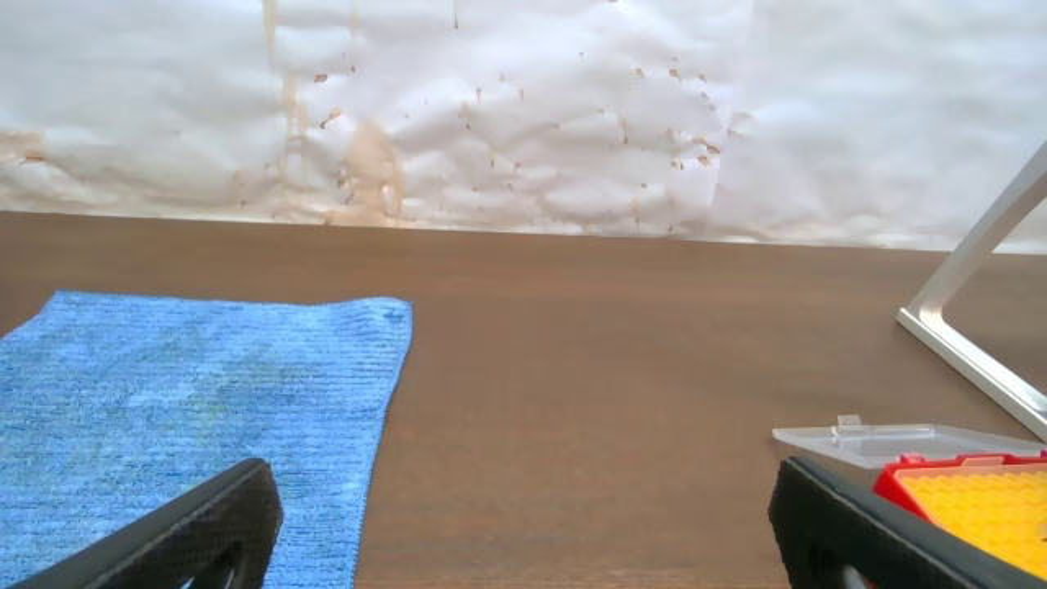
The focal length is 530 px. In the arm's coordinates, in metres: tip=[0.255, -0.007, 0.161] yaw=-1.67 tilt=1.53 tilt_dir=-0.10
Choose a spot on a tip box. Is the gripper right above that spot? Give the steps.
Tip box: at (982, 501)
Where the gripper would land: below the image
Offset right in the image ≈ 0.222 m
Offset up in the image ≈ 0.118 m
Image right, in the arm's axes = (cos(yaw), sin(yaw)) = (cos(-1.67), sin(-1.67)) = (-0.099, -0.995)
Image up, in the arm's axes = (-sin(yaw), cos(yaw)) = (0.995, -0.099)
Move = offset right · image right + offset up · image up = 0.222 · (-0.099, -0.995) + 0.118 · (0.995, -0.099) = (0.095, -0.233) m
Goal = tip + move = (0.255, -0.007) + (0.095, -0.233) = (0.350, -0.240) m
Distance to move = √(0.095² + (-0.233)²) = 0.252 m
Lined up (within 0.02 m)? 0.252 ≥ 0.02, so no
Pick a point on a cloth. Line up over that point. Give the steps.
Cloth: at (180, 408)
Where the gripper would land: below the image
Offset right in the image ≈ -0.217 m
Offset up in the image ≈ 0.183 m
Image right, in the arm's axes = (cos(yaw), sin(yaw)) = (cos(-1.67), sin(-1.67)) = (-0.099, -0.995)
Image up, in the arm's axes = (-sin(yaw), cos(yaw)) = (0.995, -0.099)
Move = offset right · image right + offset up · image up = -0.217 · (-0.099, -0.995) + 0.183 · (0.995, -0.099) = (0.204, 0.198) m
Goal = tip + move = (0.255, -0.007) + (0.204, 0.198) = (0.459, 0.191) m
Distance to move = √(0.204² + 0.198²) = 0.284 m
Already lined up (within 0.02 m)? 0.284 ≥ 0.02, so no
